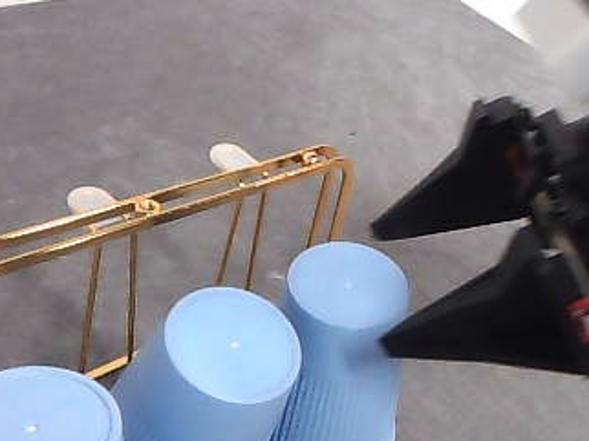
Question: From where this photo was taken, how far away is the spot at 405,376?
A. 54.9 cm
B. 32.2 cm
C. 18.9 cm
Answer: A. 54.9 cm

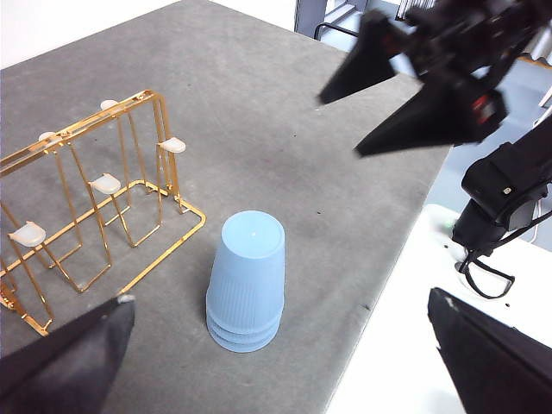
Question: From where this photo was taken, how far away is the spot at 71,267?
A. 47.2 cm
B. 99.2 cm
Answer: A. 47.2 cm

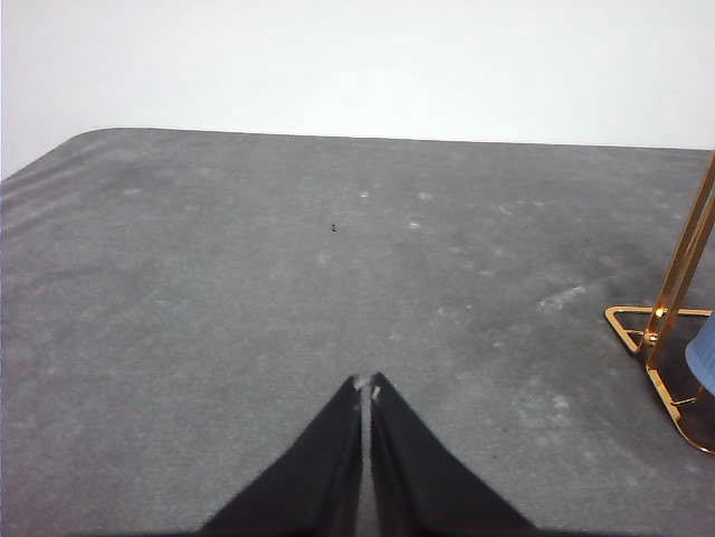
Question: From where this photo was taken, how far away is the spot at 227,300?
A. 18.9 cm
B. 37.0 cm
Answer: B. 37.0 cm

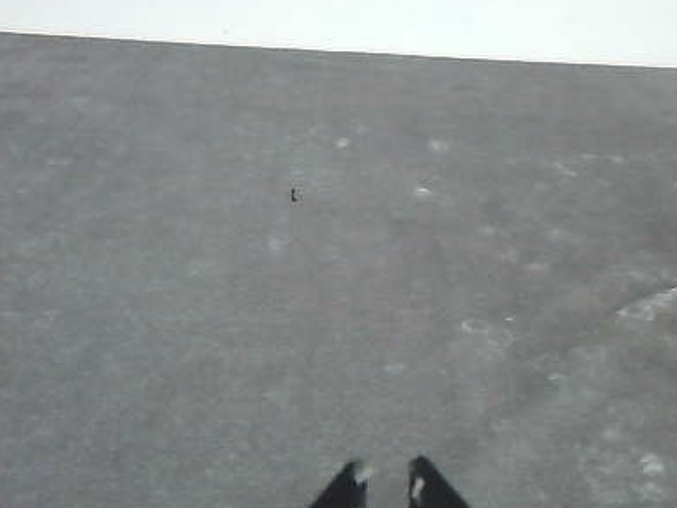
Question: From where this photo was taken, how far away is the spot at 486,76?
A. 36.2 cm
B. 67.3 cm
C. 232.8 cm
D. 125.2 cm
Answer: B. 67.3 cm

